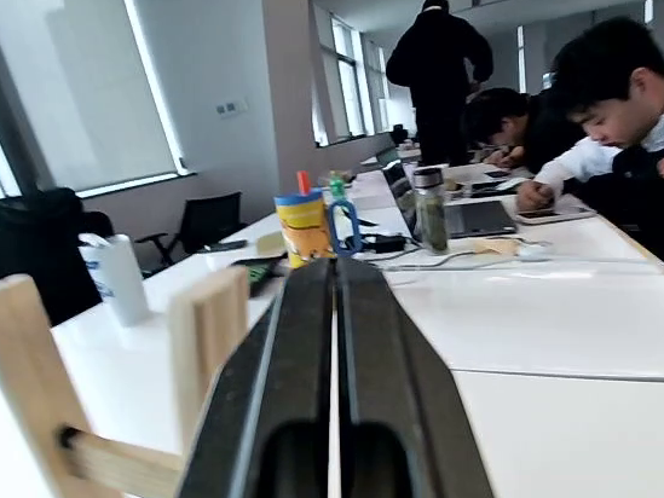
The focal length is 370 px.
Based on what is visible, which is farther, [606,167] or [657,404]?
[606,167]

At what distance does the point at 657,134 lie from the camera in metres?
0.748

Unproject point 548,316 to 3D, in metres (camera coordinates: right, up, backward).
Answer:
(0.294, -0.092, -0.505)

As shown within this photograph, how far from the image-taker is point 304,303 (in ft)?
0.240

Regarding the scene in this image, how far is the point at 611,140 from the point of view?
0.785 metres

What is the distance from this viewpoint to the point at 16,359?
21.0 cm

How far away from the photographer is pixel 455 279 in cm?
67.0

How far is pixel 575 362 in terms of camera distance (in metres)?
0.405

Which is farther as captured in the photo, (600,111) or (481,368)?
(600,111)

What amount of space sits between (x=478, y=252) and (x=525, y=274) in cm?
13.2

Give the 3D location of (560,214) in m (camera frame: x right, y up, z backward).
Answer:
(0.561, 0.084, -0.918)

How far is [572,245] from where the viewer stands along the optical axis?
0.723 meters

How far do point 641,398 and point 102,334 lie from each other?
843 millimetres

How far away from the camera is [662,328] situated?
0.431 m

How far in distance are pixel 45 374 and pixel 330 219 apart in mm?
455

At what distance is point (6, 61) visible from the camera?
1786 mm

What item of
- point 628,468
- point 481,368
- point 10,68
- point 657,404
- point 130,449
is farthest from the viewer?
point 10,68

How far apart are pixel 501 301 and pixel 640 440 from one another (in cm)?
28.0

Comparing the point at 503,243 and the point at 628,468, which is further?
the point at 503,243

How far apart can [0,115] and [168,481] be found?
2.310 m

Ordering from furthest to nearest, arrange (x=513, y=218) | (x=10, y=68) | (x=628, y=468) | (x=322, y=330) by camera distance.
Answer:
(x=10, y=68), (x=513, y=218), (x=628, y=468), (x=322, y=330)

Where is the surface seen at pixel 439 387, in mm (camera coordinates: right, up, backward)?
(18, -23, -61)
